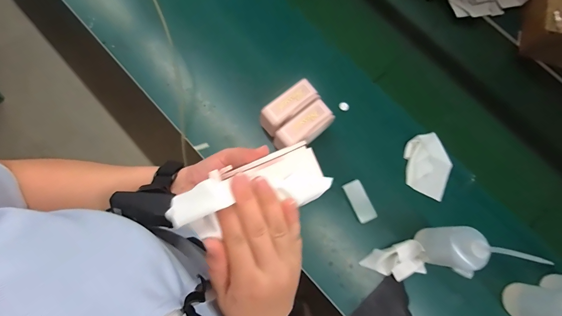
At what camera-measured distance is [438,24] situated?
0.83 meters

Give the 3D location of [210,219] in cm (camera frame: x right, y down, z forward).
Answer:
(-5.8, 5.1, 25.1)

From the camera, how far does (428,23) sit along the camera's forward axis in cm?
84.0

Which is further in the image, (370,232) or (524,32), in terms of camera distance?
(524,32)

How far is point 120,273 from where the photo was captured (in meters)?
0.24

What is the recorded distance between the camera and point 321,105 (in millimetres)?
637

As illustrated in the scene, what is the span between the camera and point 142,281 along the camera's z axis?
9.96 inches

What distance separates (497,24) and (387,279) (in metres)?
0.73

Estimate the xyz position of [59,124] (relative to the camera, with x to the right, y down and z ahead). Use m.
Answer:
(-1.059, -0.161, 1.440)

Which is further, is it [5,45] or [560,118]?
[5,45]

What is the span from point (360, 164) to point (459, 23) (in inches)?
19.08

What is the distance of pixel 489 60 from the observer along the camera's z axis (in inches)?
33.16

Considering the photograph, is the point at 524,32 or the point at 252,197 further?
the point at 524,32

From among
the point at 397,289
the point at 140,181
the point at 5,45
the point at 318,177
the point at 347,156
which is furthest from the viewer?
the point at 5,45

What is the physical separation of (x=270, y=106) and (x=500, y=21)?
27.80 inches

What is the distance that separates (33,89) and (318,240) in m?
1.55

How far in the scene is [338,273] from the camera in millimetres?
650

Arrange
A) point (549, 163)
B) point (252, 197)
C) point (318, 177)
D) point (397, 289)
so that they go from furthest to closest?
point (549, 163)
point (397, 289)
point (318, 177)
point (252, 197)

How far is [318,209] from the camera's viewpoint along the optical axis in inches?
27.76

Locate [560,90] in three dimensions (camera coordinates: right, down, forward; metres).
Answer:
(0.735, -0.178, 0.790)

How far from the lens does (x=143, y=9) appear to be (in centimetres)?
88.4

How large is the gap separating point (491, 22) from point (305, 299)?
1.12 metres

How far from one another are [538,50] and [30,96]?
6.402 feet
